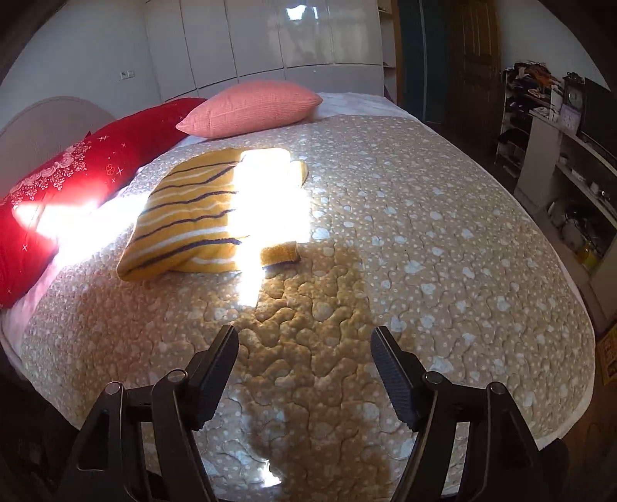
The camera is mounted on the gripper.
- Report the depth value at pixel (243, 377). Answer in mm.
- Around 165 mm.
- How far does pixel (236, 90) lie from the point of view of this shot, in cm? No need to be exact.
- 56 cm, roughly.
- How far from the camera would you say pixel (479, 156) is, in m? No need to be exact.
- 1.88 m, roughly.
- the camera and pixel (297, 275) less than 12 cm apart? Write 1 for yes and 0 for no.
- 0
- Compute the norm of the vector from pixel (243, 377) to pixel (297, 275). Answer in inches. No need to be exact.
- Just about 4 in.
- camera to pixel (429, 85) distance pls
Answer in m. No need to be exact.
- 2.13 m, roughly.
